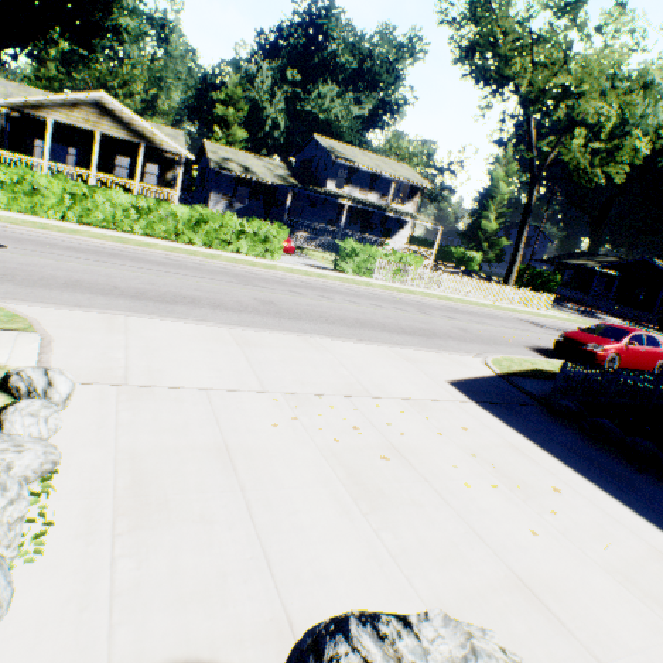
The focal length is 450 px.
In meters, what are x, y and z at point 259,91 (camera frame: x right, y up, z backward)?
(-8.70, 29.03, -53.19)

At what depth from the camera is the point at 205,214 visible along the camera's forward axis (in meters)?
21.3

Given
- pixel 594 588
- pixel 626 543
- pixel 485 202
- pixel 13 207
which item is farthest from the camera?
pixel 485 202

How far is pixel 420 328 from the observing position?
51.8 feet

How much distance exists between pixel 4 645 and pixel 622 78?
40.9 meters

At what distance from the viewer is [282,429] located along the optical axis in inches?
255

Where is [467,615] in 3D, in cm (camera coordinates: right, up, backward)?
(118, -247, -408)

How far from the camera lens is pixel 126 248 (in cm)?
1719

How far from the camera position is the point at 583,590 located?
15.7 feet

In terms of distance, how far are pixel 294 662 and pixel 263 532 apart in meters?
2.15

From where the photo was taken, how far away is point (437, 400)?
916 cm

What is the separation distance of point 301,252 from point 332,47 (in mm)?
39810

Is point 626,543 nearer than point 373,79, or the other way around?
point 626,543

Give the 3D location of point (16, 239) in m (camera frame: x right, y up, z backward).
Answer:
(-9.89, 2.91, -14.01)

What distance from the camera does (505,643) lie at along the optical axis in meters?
3.89

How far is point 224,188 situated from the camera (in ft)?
124

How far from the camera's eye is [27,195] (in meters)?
18.3

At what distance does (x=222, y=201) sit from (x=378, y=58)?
111 ft

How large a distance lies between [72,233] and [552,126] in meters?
83.5

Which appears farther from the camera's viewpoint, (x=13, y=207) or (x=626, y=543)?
(x=13, y=207)

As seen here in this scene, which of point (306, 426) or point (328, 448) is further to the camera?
point (306, 426)

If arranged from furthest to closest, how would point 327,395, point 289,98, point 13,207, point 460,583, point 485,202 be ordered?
1. point 485,202
2. point 289,98
3. point 13,207
4. point 327,395
5. point 460,583

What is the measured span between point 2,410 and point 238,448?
2539 mm
